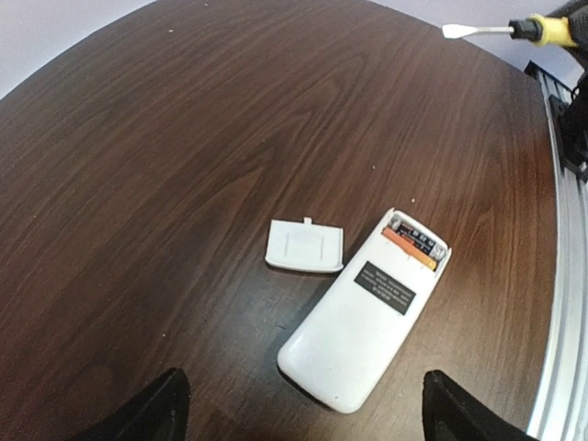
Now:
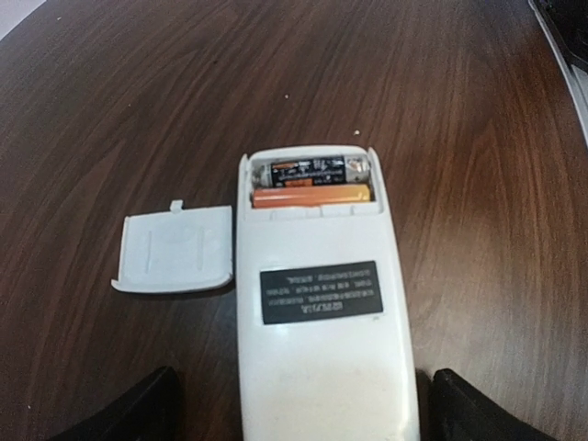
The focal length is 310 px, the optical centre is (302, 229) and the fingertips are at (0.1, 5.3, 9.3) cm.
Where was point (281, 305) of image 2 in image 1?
[366, 279]
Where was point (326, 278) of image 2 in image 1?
[391, 284]
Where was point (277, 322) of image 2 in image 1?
[359, 283]
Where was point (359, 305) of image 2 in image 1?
[396, 305]
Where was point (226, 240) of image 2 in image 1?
[339, 248]
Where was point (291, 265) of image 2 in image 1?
[381, 268]
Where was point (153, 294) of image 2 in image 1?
[289, 269]
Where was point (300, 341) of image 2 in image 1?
[362, 298]
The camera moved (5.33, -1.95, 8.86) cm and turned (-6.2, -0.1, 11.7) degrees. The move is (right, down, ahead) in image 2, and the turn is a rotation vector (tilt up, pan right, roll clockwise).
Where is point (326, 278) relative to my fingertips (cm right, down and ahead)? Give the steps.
In image 1: (391, 284)
Lens distortion: too large to triangulate
Estimated depth ≈ 9.5 cm
Right of the camera = (x − centre x) × depth ÷ focal length = (326 − 302) × 9.5 ÷ 310 = 0.7 cm
Down from the camera = (y − centre y) × depth ÷ focal length = (278 − 229) × 9.5 ÷ 310 = 1.5 cm
Offset = (right, down, depth) − fingertips = (0.7, 1.5, 9.5) − (0.1, 5.3, 9.3) = (0.6, -3.8, 0.2) cm
Is that point where the fingertips would close? no
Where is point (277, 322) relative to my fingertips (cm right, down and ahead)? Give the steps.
In image 1: (359, 283)
Lens distortion: too large to triangulate
Estimated depth ≈ 8.9 cm
Right of the camera = (x − centre x) × depth ÷ focal length = (277 − 302) × 8.9 ÷ 310 = -0.7 cm
Down from the camera = (y − centre y) × depth ÷ focal length = (322 − 229) × 8.9 ÷ 310 = 2.7 cm
Offset = (right, down, depth) − fingertips = (-0.7, 2.7, 8.9) − (0.1, 5.3, 9.3) = (-0.8, -2.6, -0.4) cm
Is that point where the fingertips would close? no
